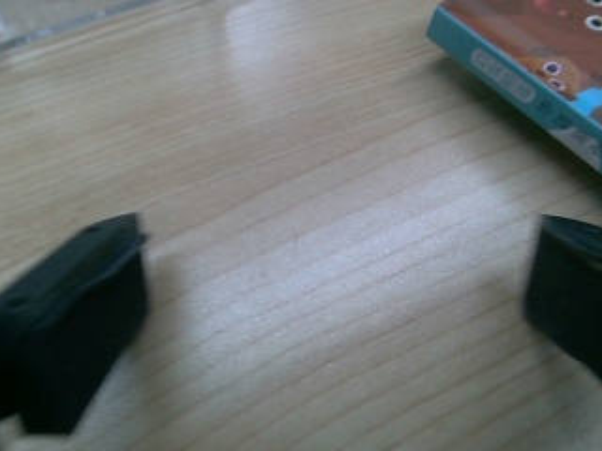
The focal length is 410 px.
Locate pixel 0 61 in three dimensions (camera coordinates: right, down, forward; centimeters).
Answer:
(-9.8, -5.4, 13.0)

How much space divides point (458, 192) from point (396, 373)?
5.1cm

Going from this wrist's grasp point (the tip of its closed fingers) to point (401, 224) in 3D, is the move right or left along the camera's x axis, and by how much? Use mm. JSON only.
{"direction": "right", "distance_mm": 18}

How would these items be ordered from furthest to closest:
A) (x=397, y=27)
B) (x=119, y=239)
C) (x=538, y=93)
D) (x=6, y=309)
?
1. (x=397, y=27)
2. (x=538, y=93)
3. (x=119, y=239)
4. (x=6, y=309)

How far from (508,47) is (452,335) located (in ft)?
0.243

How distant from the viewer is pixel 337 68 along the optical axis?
12.9 centimetres

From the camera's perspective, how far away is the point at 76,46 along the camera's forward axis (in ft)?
0.436

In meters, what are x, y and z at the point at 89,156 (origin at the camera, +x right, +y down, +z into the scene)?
(-0.060, -0.020, 0.115)

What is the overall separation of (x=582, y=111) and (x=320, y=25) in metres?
0.083

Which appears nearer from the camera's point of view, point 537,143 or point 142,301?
point 142,301

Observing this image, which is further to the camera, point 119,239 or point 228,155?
point 228,155

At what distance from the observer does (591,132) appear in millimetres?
96

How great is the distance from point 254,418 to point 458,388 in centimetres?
4.5

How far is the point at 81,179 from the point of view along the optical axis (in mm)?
112

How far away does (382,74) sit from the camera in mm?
128

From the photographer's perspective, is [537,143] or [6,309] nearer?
[6,309]

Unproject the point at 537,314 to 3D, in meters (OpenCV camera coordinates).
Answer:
(0.051, 0.019, 0.089)

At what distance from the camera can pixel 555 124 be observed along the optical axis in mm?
102

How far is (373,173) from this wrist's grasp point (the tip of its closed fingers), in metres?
0.020

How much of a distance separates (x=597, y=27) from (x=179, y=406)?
14.0 centimetres

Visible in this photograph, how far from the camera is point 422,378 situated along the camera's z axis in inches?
3.56

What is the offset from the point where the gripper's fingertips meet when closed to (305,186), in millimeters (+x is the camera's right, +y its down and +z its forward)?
(-7, -12, -1)

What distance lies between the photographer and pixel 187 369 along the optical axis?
9.1cm

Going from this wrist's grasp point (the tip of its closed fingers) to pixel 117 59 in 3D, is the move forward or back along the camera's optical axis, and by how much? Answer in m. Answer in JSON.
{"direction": "forward", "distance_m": 0.019}

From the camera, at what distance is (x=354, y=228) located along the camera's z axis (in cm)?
10.6

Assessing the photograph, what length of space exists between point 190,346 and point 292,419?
28 millimetres

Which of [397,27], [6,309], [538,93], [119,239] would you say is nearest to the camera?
[6,309]
